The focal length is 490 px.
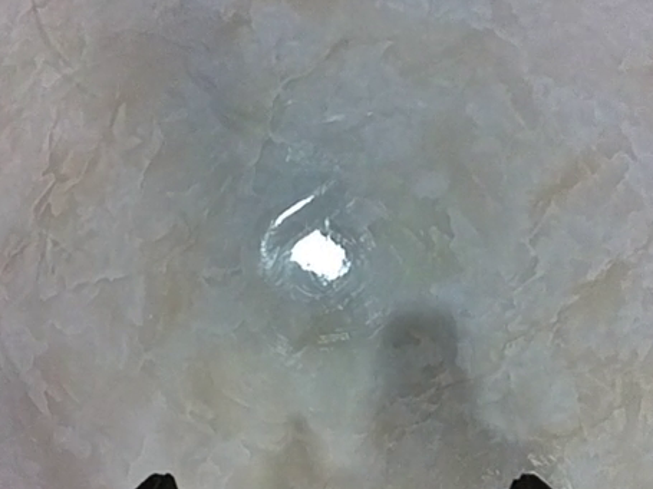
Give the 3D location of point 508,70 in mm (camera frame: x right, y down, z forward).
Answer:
(92, -89, 227)

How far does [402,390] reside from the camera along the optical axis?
8.38 inches

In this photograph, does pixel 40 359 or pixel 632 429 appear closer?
pixel 632 429

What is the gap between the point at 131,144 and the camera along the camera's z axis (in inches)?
9.41

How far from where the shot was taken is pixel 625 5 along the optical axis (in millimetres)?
226

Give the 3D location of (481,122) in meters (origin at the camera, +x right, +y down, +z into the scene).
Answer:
(0.075, -0.060, 0.225)

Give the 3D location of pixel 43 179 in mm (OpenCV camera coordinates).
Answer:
(-159, -37, 242)

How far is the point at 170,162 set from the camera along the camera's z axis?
23.6 centimetres

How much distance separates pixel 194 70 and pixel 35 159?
106mm

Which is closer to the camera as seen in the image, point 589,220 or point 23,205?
point 589,220

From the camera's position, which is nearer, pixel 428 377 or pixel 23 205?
pixel 428 377

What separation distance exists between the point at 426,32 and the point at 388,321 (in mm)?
148

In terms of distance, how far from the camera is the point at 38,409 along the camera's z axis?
227 millimetres

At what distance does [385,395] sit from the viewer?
0.213 m

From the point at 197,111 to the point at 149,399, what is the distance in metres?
0.147

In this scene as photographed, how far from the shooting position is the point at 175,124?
23.8cm

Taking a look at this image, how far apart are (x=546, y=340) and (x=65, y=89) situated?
291mm

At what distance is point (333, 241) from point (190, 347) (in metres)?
0.085

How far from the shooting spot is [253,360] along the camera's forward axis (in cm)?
22.0

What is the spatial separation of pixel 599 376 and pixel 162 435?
8.49 inches

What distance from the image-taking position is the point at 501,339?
212 mm
